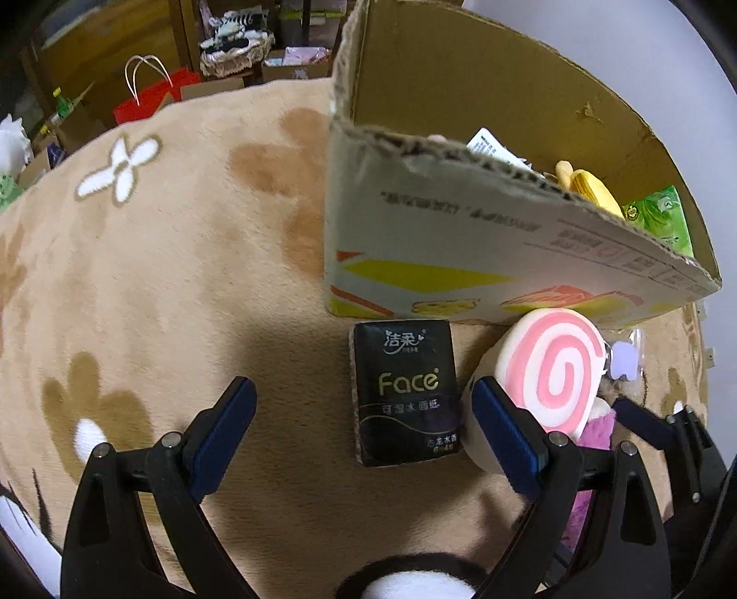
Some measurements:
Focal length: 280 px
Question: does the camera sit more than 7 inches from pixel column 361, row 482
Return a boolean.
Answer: false

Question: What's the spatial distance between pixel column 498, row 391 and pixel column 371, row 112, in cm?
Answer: 18.3 centimetres

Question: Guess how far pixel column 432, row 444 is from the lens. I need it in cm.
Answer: 10.8 centimetres

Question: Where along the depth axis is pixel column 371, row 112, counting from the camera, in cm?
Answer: 16.4 centimetres

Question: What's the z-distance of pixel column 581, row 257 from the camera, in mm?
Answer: 63 millimetres

